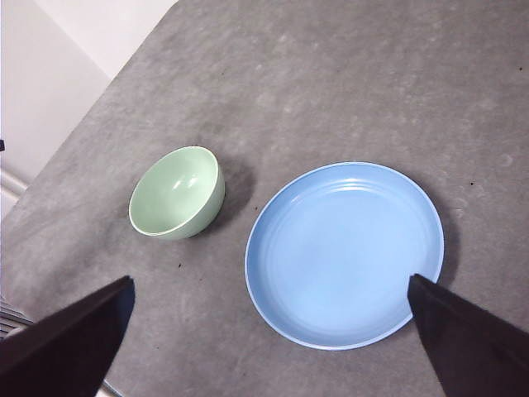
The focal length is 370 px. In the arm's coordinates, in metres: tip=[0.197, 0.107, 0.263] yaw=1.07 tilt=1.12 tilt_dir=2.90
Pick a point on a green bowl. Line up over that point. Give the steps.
Green bowl: at (177, 198)
Going straight down, the gripper lands: below the image
Gap right in the image ≈ -0.264 m
Gap up in the image ≈ 0.289 m
Image right, in the arm's axes = (cos(yaw), sin(yaw)) = (cos(1.07), sin(1.07)) = (0.480, 0.877)
Image up, in the arm's axes = (-sin(yaw), cos(yaw)) = (-0.877, 0.480)
Move = gap right · image right + gap up · image up = -0.264 · (0.480, 0.877) + 0.289 · (-0.877, 0.480) = (-0.380, -0.093) m
Target = tip + move = (0.197, 0.107) + (-0.380, -0.093) = (-0.183, 0.014) m
Length of the move = √((-0.380)² + (-0.093)²) = 0.391 m
Lined up already (within 0.02 m)? 0.391 ≥ 0.02, so no
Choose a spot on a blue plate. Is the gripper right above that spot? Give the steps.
Blue plate: at (339, 241)
Going straight down, the gripper lands: below the image
Gap right in the image ≈ -0.035 m
Gap up in the image ≈ 0.156 m
Image right, in the arm's axes = (cos(yaw), sin(yaw)) = (cos(1.07), sin(1.07)) = (0.480, 0.877)
Image up, in the arm's axes = (-sin(yaw), cos(yaw)) = (-0.877, 0.480)
Move = gap right · image right + gap up · image up = -0.035 · (0.480, 0.877) + 0.156 · (-0.877, 0.480) = (-0.154, 0.044) m
Target = tip + move = (0.197, 0.107) + (-0.154, 0.044) = (0.043, 0.151) m
Length of the move = √((-0.154)² + 0.044²) = 0.160 m
Lined up (within 0.02 m)? 0.160 ≥ 0.02, so no
